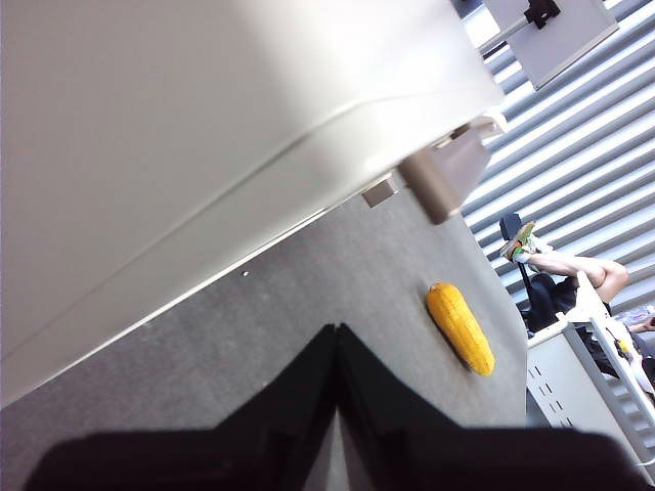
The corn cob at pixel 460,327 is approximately 5 centimeters in width.
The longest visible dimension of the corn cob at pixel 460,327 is 13 centimeters.
